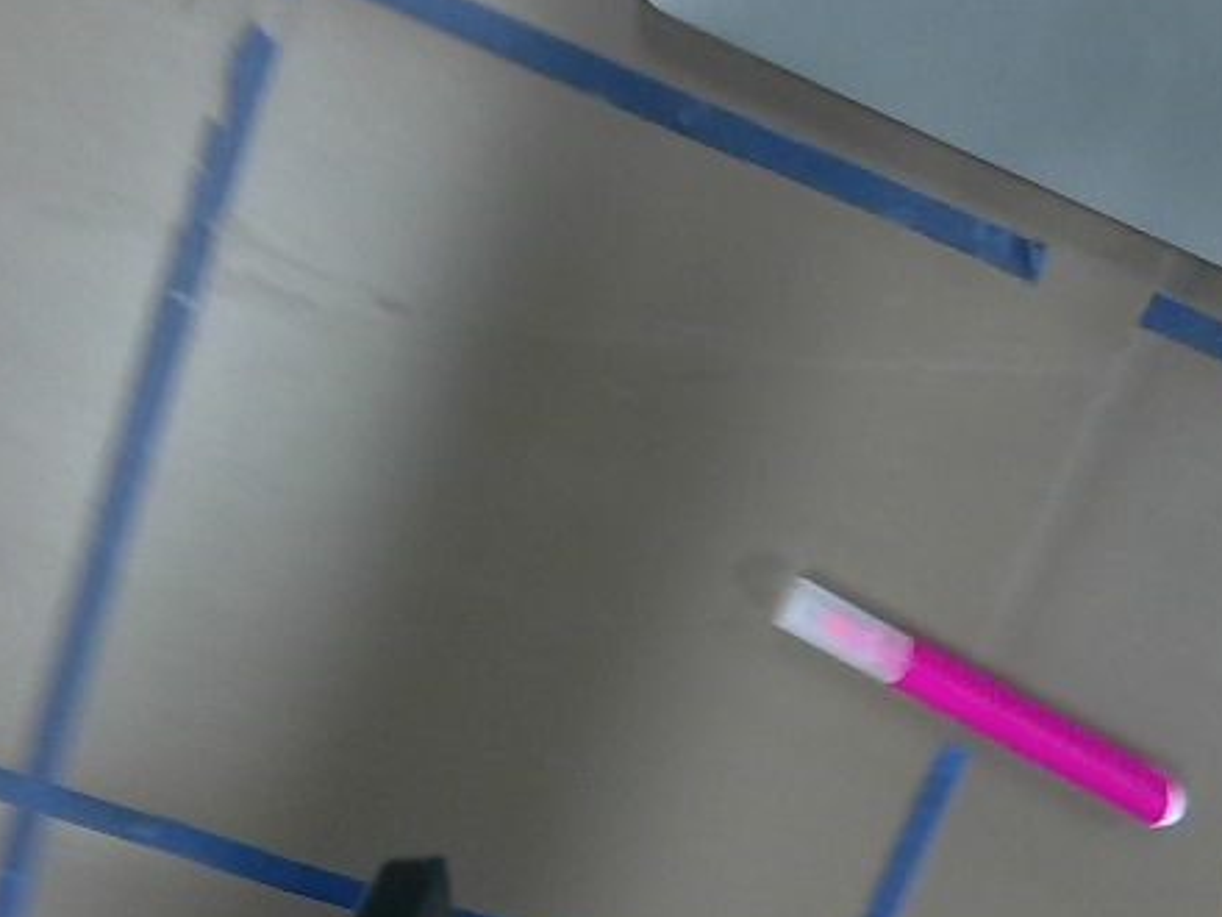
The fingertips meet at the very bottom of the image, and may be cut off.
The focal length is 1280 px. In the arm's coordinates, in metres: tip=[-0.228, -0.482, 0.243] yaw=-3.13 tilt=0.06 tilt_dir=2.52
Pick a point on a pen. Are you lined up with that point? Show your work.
Pen: at (978, 701)
Spot straight below the gripper: (741, 512)
Error right in the image ≈ 0.070 m
Error up in the image ≈ -0.059 m
Image right, in the arm's axes = (cos(yaw), sin(yaw)) = (cos(-3.13), sin(-3.13)) = (-1.000, -0.012)
Image up, in the arm's axes = (-sin(yaw), cos(yaw)) = (0.012, -1.000)
Move = error right · image right + error up · image up = 0.070 · (-1.000, -0.012) + (-0.059) · (0.012, -1.000) = (-0.071, 0.058) m
New position = tip + move = (-0.228, -0.482) + (-0.071, 0.058) = (-0.299, -0.424) m
Distance to move = √((-0.071)² + 0.058²) = 0.092 m
Lined up (within 0.02 m)? 0.092 ≥ 0.02, so no
